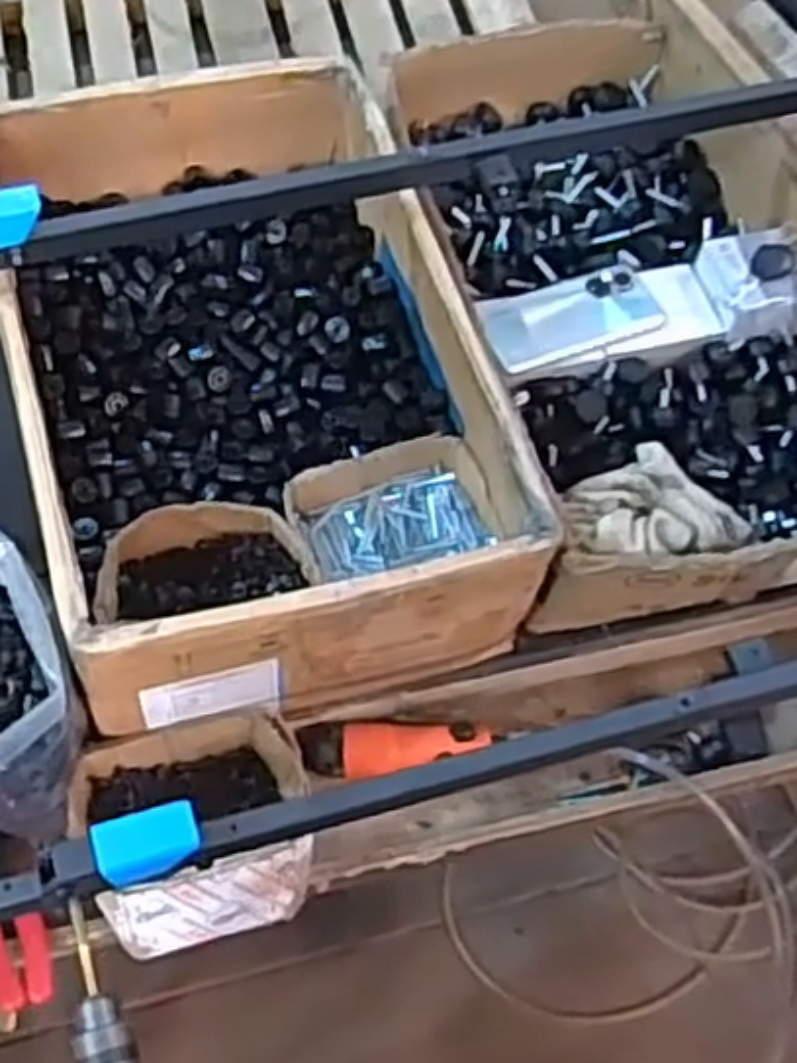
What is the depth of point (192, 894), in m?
0.830
